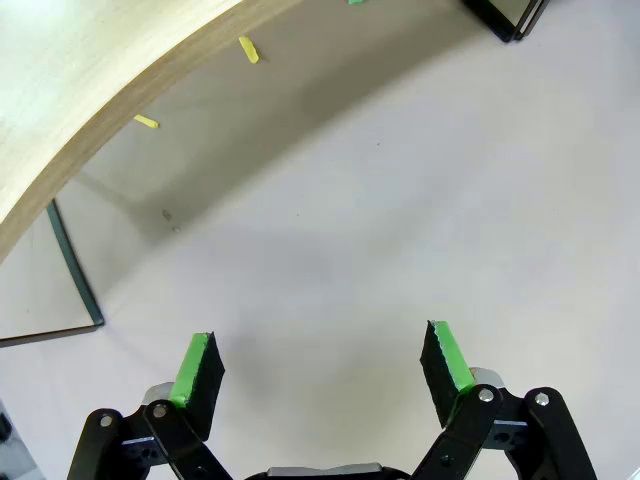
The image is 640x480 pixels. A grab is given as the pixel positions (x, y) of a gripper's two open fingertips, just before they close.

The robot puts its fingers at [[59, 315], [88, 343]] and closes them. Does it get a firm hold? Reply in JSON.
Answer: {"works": true}

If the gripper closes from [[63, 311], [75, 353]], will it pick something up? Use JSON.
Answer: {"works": true}

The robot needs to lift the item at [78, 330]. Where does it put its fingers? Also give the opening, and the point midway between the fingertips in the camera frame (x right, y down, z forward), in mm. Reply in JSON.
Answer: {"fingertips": [[70, 315], [77, 347]], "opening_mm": 28, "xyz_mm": [-207, 72, 249]}

